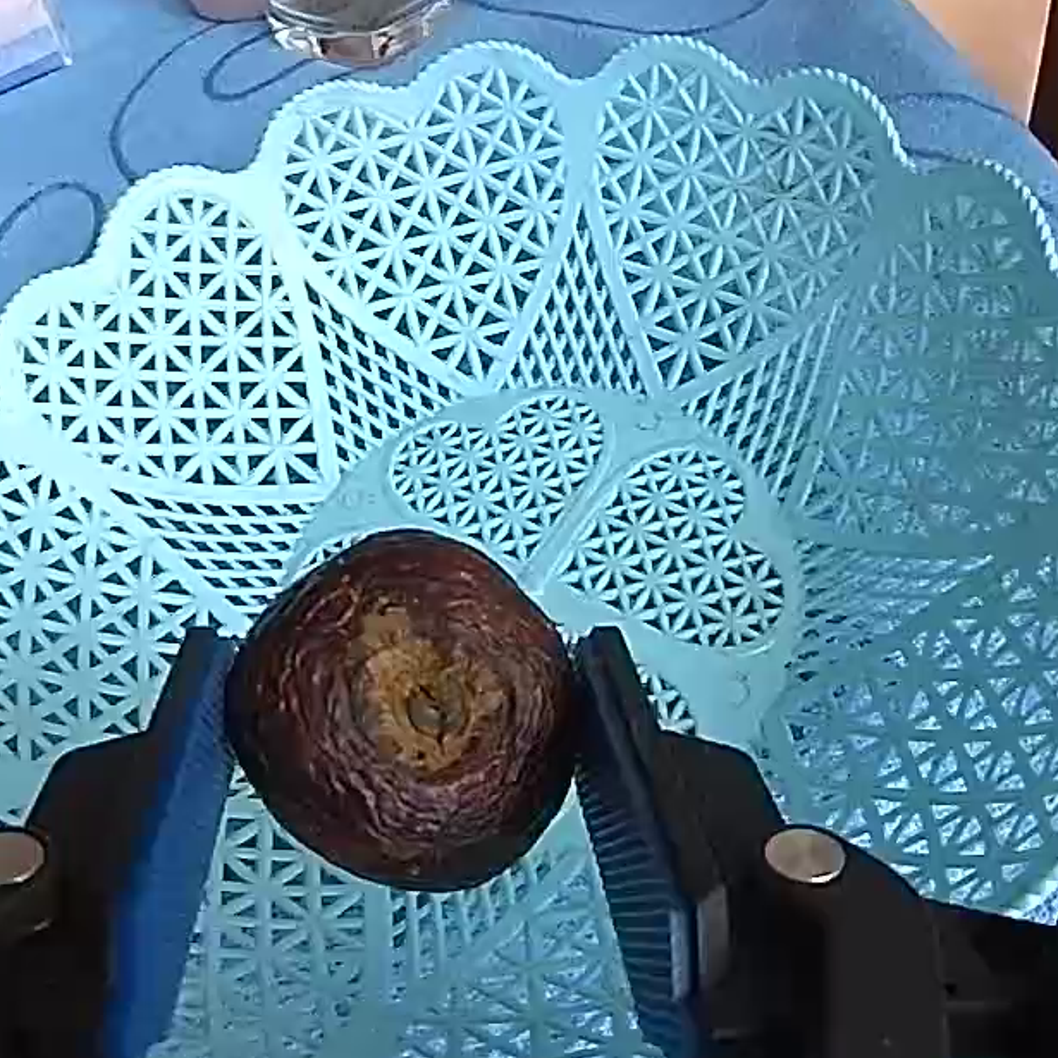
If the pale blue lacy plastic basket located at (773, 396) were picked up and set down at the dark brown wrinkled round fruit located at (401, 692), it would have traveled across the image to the left.
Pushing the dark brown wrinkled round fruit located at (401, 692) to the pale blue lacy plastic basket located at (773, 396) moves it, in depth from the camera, farther
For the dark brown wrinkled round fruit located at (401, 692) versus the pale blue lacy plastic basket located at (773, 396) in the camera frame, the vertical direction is down.
